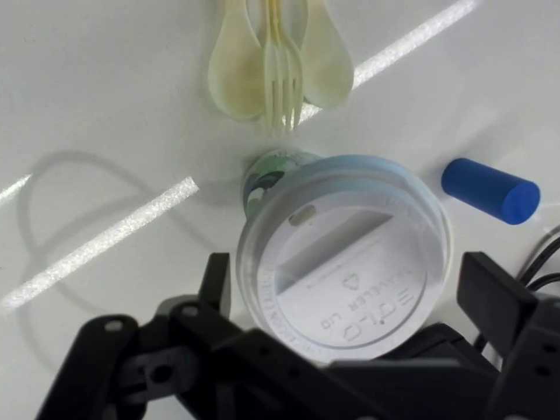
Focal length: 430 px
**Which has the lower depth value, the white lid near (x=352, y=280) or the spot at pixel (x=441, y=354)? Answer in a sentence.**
It's the white lid near (x=352, y=280).

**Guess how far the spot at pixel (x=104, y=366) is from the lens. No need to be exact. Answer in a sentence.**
It's about 4 inches away.

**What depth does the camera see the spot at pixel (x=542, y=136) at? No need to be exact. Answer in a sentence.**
I'd estimate 13 inches.

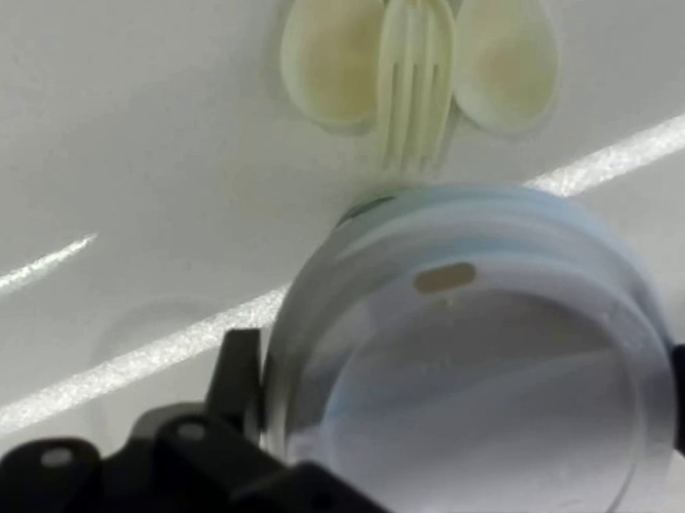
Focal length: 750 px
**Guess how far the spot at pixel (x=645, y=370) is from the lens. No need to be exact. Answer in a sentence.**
It's about 6 inches away.

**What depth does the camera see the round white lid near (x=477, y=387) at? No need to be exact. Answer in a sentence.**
I'd estimate 6 inches.

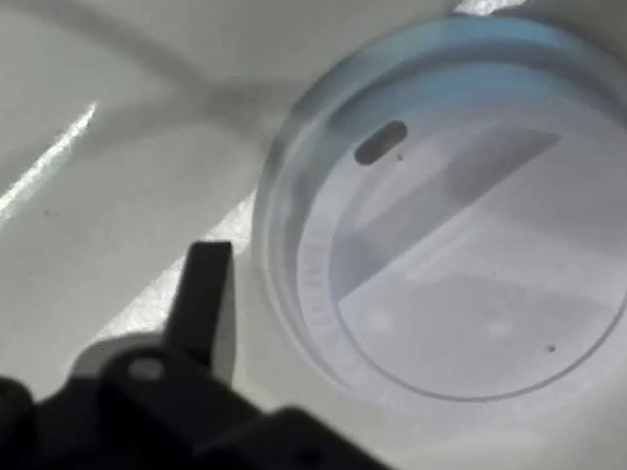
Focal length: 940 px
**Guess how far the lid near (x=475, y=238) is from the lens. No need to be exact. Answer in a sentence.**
It's about 8 inches away.

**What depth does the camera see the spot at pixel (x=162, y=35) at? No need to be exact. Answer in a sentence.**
I'd estimate 7 inches.

